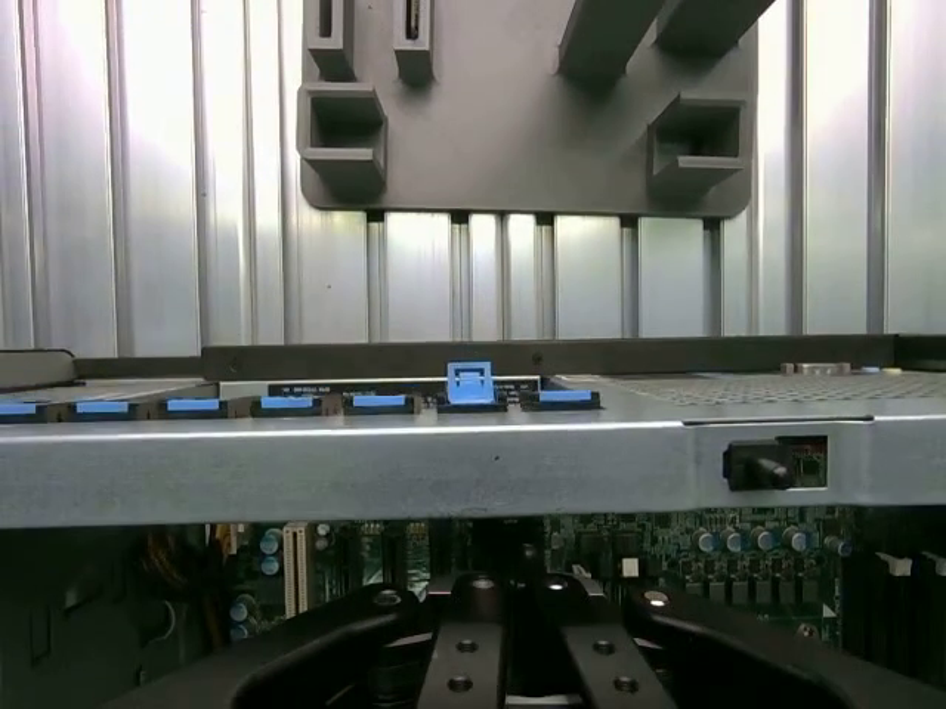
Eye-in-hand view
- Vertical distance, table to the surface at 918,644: 2.0 cm.
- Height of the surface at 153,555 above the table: 8.3 cm.
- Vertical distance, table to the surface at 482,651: 19.0 cm.
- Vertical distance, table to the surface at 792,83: 0.0 cm.
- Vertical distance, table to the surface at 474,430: 16.7 cm.
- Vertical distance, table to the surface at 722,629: 18.3 cm.
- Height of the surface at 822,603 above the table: 1.9 cm.
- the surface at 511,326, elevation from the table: 0.0 cm.
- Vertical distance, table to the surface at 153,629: 6.4 cm.
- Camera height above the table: 27.3 cm.
